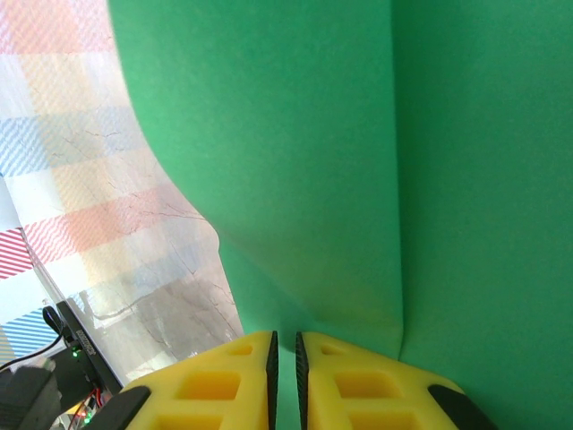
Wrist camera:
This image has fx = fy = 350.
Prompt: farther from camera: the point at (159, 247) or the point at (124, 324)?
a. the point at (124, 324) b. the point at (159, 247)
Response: a

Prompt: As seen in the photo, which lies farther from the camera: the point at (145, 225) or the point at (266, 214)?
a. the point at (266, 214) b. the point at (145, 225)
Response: b

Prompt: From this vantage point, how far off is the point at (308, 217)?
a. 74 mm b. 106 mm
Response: a

